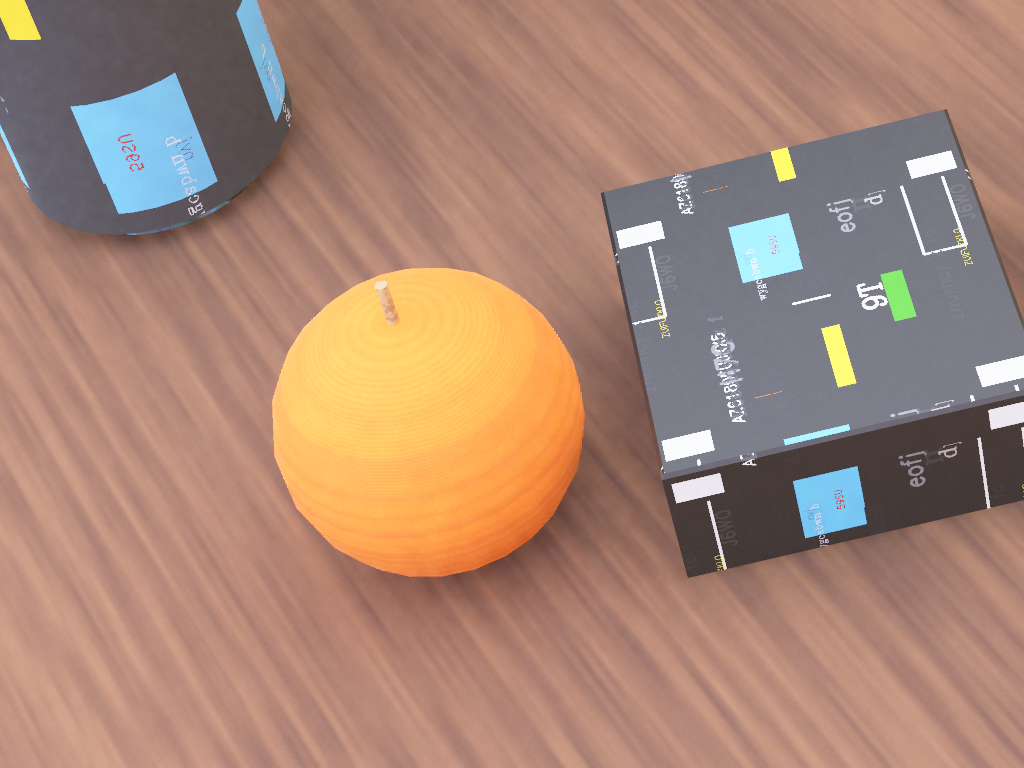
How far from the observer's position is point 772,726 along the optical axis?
1.739 ft

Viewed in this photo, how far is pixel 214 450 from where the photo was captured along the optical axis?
61.5 centimetres

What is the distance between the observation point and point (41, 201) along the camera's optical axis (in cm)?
67.0

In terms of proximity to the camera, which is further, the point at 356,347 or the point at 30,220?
the point at 30,220

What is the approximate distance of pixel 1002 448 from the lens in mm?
543

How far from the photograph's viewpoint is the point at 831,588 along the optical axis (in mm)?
550

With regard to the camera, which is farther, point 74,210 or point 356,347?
point 74,210

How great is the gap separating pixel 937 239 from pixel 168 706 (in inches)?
7.26

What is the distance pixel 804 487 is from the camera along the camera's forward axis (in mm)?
544

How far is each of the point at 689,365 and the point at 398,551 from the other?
2.74 inches

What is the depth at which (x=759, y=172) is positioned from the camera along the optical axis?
1.941ft

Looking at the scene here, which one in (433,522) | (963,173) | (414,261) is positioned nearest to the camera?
(433,522)

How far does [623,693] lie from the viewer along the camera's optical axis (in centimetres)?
54.3

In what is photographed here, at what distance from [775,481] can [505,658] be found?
0.215ft

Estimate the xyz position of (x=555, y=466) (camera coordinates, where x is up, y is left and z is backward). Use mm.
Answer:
(-16, -9, -548)

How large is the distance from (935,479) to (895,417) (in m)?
0.020

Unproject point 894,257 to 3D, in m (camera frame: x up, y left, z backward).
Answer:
(0.026, -0.078, -0.565)

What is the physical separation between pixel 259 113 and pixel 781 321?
163 millimetres

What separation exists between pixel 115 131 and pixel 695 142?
0.445 ft

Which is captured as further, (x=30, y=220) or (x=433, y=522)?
(x=30, y=220)

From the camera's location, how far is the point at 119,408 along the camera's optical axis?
24.83 inches

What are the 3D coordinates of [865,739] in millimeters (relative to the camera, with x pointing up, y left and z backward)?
(-67, -67, -523)

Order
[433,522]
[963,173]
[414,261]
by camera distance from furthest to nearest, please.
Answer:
[414,261]
[963,173]
[433,522]
